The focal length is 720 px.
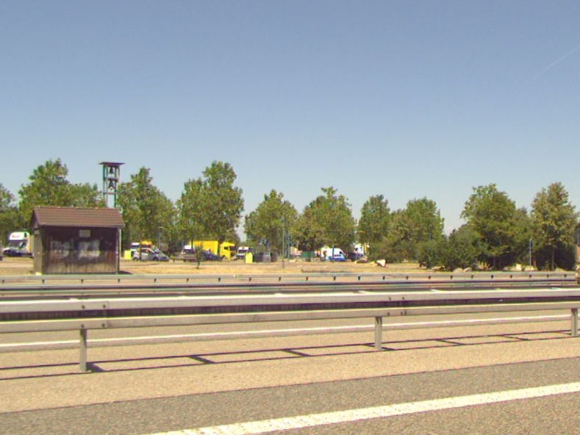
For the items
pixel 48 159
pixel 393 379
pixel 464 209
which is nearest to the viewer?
pixel 393 379

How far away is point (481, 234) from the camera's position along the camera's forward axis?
6090 cm

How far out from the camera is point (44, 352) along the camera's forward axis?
9.42 meters

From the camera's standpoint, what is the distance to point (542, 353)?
30.7ft

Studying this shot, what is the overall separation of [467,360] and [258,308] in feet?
8.65

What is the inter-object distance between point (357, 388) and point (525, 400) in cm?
158

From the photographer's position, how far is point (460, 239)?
56176 mm

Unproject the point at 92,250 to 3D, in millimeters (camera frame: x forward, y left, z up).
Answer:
(41917, 11365, -1857)

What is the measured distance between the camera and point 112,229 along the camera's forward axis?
4250cm

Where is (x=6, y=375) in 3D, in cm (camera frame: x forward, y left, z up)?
(753, 293, -157)

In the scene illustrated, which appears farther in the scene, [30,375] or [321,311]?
[321,311]

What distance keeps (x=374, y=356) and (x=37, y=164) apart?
61310 mm

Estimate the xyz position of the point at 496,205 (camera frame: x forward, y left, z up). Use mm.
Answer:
(58766, -16880, 971)

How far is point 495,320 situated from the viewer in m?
13.9

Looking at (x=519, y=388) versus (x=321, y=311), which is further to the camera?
(x=321, y=311)

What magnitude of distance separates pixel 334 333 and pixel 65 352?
4.24 metres

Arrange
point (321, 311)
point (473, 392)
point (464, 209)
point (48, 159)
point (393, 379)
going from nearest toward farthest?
point (473, 392)
point (393, 379)
point (321, 311)
point (48, 159)
point (464, 209)

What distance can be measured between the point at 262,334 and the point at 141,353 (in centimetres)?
248

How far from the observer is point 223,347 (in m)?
9.72

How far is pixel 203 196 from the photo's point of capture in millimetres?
73054

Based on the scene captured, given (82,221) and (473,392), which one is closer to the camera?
(473,392)

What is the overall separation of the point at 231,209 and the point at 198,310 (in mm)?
66429

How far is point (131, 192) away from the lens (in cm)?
6985
